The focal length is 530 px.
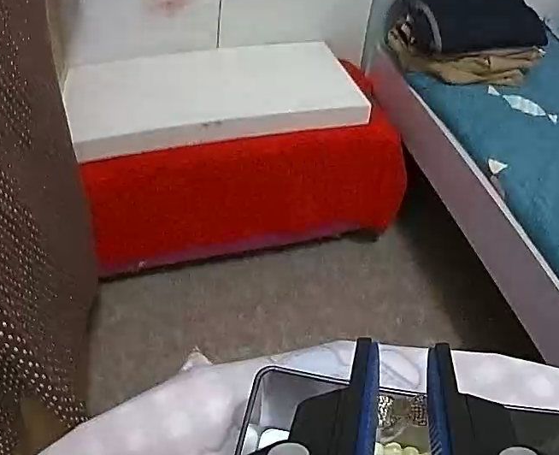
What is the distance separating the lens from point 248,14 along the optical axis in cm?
115.5

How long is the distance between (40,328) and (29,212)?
15.4cm

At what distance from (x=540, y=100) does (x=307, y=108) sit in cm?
52.4

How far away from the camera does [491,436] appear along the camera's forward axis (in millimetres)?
81

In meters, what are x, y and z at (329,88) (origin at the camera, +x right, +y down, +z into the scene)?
(0.099, -0.293, 1.082)

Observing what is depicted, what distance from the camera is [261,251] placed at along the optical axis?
1.268m

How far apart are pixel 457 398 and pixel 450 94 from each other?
1.036 metres

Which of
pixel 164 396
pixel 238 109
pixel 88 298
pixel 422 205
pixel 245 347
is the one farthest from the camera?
pixel 422 205

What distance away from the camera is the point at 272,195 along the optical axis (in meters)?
1.096

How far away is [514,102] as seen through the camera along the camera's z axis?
3.368ft

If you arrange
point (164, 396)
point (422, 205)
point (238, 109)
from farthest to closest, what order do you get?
1. point (422, 205)
2. point (238, 109)
3. point (164, 396)

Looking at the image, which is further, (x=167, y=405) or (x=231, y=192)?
(x=231, y=192)

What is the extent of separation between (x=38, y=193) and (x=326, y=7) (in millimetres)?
812

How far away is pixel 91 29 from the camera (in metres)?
1.077

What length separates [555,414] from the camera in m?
0.190

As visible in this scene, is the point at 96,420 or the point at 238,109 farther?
the point at 238,109

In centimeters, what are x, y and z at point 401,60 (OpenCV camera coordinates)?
(26.4, -37.9, 112.0)

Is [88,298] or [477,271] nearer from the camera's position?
[88,298]

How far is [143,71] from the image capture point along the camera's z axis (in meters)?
1.107

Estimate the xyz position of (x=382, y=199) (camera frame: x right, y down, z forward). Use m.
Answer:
(0.237, -0.065, 1.197)

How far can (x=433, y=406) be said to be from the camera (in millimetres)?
97

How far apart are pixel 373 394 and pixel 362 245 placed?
1212mm

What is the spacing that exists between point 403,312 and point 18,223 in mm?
839
